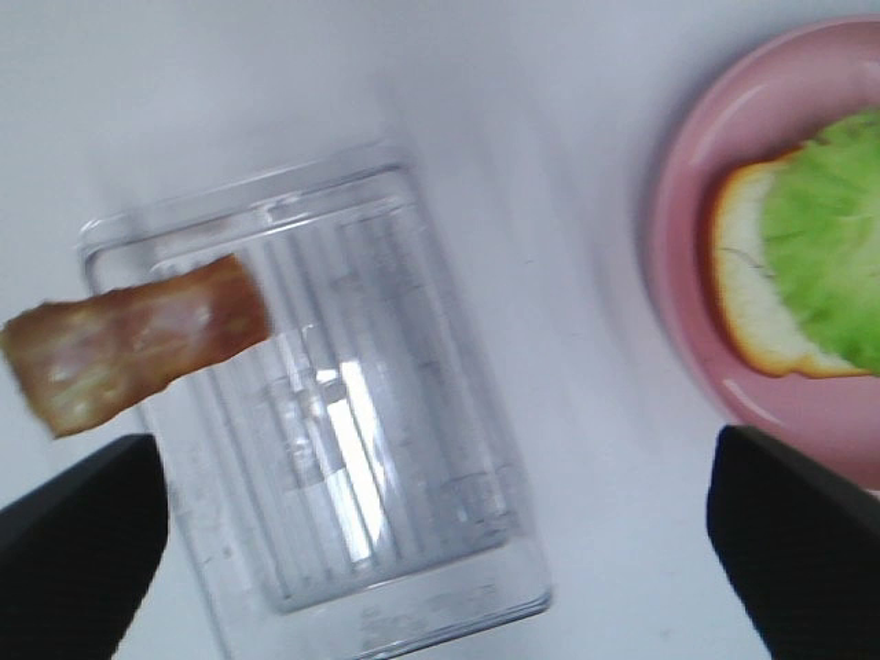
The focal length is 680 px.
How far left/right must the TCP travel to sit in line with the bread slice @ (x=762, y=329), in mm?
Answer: right: 144 mm
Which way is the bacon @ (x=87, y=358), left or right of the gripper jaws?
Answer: left
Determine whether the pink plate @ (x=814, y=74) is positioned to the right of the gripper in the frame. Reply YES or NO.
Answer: YES
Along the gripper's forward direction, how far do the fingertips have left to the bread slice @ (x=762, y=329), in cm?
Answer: approx. 16.9 cm
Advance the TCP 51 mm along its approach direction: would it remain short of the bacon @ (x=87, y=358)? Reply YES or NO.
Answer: YES
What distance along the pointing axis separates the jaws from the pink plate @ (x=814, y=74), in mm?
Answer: approx. 223 mm
